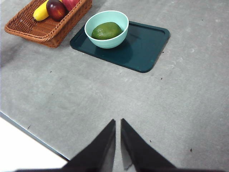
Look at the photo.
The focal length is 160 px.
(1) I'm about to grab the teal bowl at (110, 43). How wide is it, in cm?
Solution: roughly 11.5 cm
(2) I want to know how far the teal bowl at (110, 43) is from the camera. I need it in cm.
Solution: Close to 41.6 cm.
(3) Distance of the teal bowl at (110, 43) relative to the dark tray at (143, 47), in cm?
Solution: Roughly 9.4 cm.
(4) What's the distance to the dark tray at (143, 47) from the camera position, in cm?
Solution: About 44.4 cm.
